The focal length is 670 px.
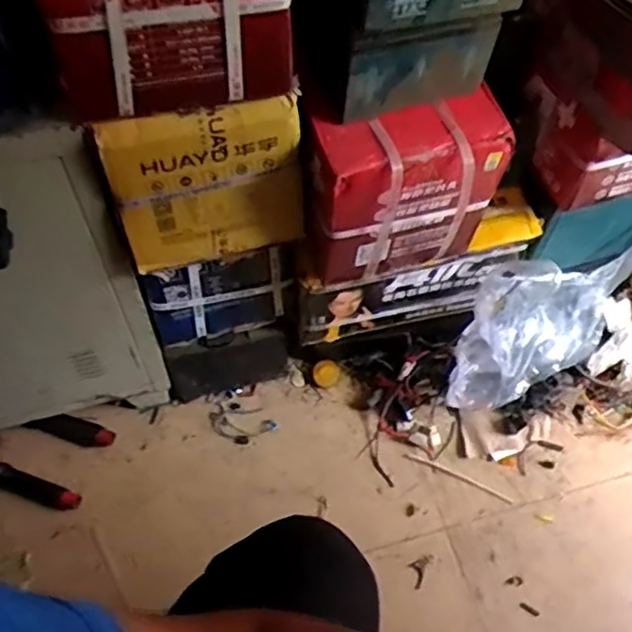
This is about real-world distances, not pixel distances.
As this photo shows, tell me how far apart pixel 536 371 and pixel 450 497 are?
217mm

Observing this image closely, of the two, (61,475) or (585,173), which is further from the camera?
(61,475)

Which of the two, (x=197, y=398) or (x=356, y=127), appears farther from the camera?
(x=197, y=398)

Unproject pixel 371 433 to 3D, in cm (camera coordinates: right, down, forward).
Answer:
(8.3, 17.6, 100.7)

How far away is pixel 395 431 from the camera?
1005mm

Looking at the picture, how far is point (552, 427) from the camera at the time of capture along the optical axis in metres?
1.01

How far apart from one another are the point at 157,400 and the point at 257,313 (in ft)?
0.75

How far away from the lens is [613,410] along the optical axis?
3.391ft

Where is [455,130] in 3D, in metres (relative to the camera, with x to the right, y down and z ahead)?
(0.135, -0.180, 0.649)

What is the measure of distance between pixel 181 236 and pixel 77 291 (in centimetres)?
13.5

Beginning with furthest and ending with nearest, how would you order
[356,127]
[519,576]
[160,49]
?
[519,576] → [356,127] → [160,49]

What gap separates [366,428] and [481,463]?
17.5 cm

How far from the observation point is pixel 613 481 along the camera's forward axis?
3.217 ft

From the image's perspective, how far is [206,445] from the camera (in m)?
1.00

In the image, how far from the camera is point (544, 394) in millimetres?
978

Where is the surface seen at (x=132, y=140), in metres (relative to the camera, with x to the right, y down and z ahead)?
(-0.159, -0.151, 0.579)

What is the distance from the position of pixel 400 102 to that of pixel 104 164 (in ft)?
0.93

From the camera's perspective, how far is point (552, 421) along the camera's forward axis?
40.03 inches

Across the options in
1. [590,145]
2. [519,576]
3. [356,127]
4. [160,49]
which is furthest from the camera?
[519,576]

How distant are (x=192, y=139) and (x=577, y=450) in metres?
0.74

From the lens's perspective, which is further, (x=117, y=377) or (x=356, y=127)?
(x=117, y=377)

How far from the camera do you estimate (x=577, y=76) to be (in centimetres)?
70.9

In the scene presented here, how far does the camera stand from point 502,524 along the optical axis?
933 mm
